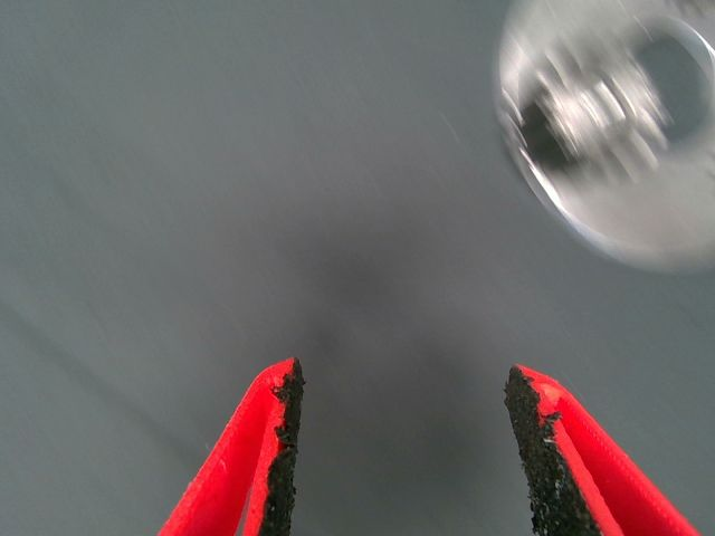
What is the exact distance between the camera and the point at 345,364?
0.492 feet

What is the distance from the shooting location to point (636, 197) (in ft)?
0.545

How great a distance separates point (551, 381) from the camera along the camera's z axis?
0.277ft

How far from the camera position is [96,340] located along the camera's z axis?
138 millimetres

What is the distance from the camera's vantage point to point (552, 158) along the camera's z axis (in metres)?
0.161

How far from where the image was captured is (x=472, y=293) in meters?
0.159

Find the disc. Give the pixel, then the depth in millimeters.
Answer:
(658, 223), 168 millimeters

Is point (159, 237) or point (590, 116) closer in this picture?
point (159, 237)

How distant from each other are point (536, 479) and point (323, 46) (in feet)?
0.477

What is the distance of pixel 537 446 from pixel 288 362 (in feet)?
0.163

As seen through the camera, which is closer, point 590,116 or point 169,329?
point 169,329

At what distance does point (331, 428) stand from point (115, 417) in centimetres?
7.0

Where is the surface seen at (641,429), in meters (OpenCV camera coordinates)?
(0.109, 0.062, 0.169)

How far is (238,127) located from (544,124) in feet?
0.360

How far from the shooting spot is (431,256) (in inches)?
6.15

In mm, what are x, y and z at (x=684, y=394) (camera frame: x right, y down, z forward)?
(129, 49, 173)

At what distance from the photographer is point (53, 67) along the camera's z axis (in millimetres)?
137
